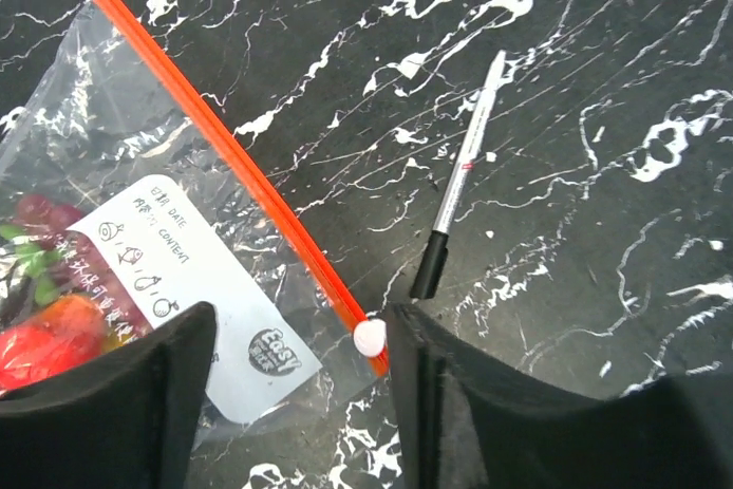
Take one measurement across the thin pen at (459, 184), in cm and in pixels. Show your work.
Physical size ≈ 16.1 cm
Endpoints: (420, 299), (504, 54)
Size in pixels = √((504 − 420)² + (299 − 54)²) = 259 px
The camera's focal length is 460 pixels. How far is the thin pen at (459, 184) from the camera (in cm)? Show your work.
Distance from the camera = focal length × physical size / size in pixels = 460 × 16.1 / 259 = 28.6 cm
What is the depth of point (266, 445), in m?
0.293
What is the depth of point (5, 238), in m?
0.255
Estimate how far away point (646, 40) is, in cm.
27.5
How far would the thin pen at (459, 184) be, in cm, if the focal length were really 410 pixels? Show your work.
Distance from the camera = focal length × physical size / size in pixels = 410 × 16.1 / 259 = 25.5 cm
